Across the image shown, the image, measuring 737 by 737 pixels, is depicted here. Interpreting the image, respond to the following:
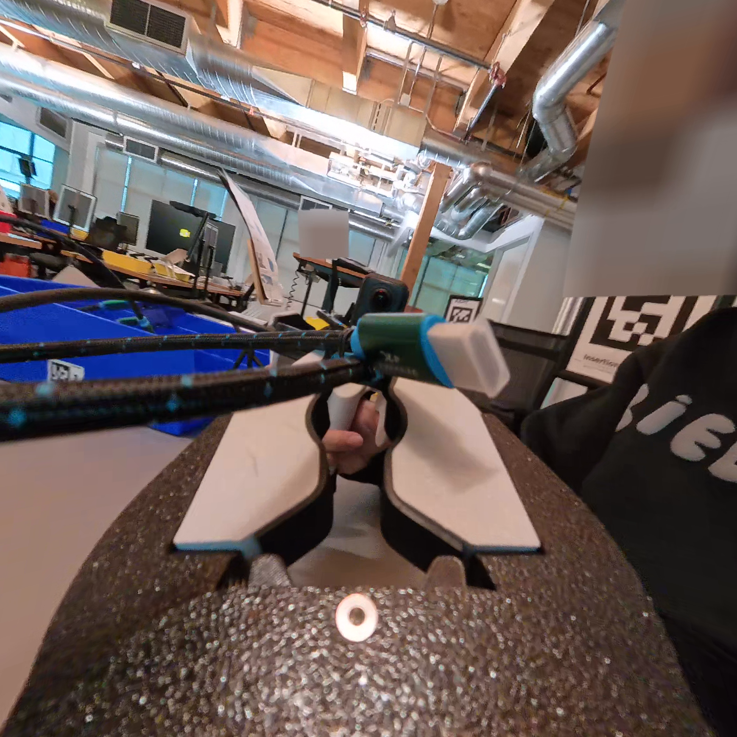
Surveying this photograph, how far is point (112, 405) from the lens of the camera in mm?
46

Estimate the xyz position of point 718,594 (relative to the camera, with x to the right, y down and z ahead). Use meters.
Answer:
(0.220, 0.144, 0.216)

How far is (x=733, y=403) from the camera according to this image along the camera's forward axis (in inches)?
10.95

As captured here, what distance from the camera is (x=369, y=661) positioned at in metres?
0.043

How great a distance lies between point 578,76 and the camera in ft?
7.326

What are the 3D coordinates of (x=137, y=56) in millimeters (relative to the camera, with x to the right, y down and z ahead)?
(-2131, -2845, 3209)

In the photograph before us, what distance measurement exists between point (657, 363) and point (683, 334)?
3.9 centimetres

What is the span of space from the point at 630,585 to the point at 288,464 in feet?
0.218

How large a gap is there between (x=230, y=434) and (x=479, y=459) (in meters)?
0.061

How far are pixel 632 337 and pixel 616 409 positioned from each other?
16.46 inches

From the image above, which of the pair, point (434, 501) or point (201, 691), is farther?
point (434, 501)

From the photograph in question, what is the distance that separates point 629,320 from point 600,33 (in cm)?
220.1

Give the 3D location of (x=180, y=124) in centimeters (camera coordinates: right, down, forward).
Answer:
(-273.0, -349.9, 502.2)

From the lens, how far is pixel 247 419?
9.0 centimetres

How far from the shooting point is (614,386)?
15.00 inches

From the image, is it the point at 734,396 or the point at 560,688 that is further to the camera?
the point at 734,396

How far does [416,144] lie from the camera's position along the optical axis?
11.333ft

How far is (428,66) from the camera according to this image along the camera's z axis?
3.515 metres

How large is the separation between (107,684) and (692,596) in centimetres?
32.5

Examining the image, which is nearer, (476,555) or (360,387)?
(476,555)

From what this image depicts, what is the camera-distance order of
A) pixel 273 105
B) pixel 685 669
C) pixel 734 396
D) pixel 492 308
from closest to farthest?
pixel 685 669 < pixel 734 396 < pixel 273 105 < pixel 492 308

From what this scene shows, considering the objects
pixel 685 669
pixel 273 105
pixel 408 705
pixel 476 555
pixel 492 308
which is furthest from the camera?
pixel 492 308

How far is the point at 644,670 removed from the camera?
4.6cm
